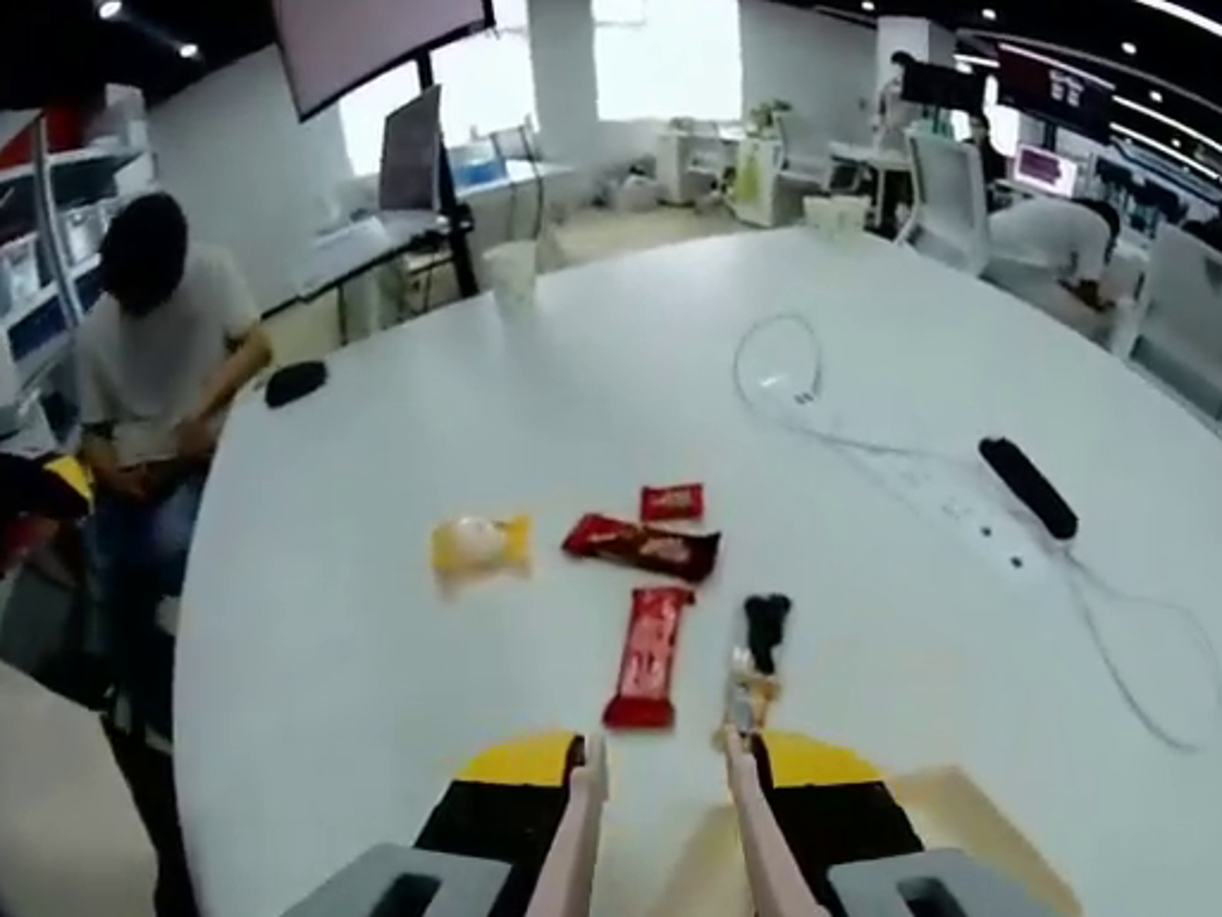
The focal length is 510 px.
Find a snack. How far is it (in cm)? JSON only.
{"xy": [664, 552], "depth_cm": 30.3}
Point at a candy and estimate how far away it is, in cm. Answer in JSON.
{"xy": [664, 505], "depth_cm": 33.6}
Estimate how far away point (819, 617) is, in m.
0.280
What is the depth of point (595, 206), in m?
4.340
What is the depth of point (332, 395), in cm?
50.3
